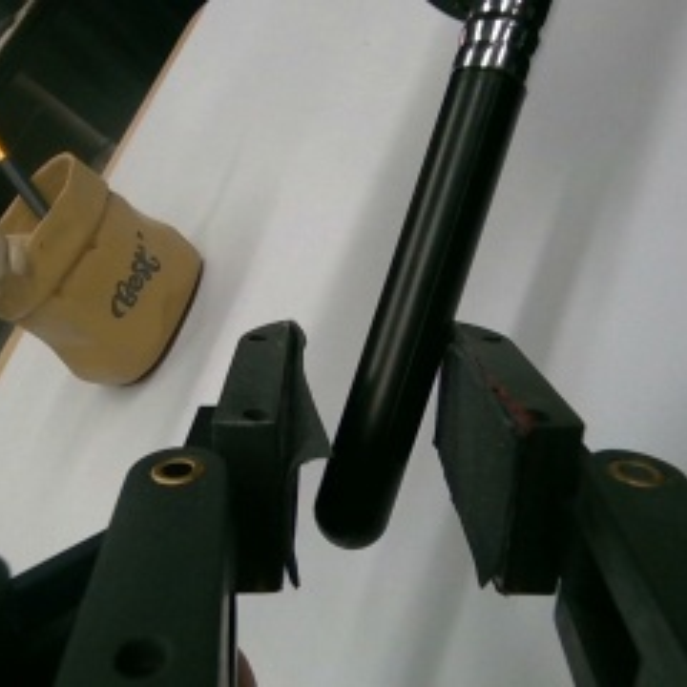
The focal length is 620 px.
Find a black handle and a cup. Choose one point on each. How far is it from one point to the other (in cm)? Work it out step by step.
Black handle: pixel (419, 259), depth ≈ 9.4 cm
Cup: pixel (110, 279), depth ≈ 26.4 cm
Offset in the image plane ≈ 10.3 cm
Depth offset = 26.4 - 9.4 = 17.0 cm
Straight-line distance = √(offset in the image plane² + depth offset²) = √(10.3² + 17.0²) = 19.9 cm
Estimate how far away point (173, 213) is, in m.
0.368
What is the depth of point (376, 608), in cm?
15.5
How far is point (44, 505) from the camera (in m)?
0.299
